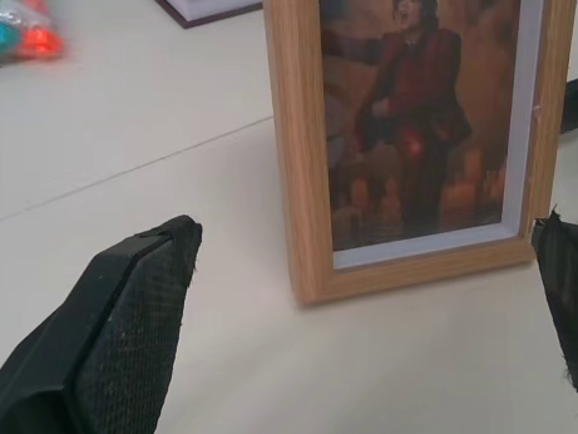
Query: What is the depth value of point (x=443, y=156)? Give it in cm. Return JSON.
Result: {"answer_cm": 21.5}
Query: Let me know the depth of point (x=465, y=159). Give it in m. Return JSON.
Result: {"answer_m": 0.217}
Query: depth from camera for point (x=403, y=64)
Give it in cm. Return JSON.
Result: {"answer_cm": 19.1}
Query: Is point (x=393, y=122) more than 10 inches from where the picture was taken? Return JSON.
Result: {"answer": false}
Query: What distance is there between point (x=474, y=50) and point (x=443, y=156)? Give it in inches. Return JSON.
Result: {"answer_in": 1.8}
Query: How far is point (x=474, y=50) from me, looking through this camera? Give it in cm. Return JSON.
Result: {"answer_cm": 19.4}
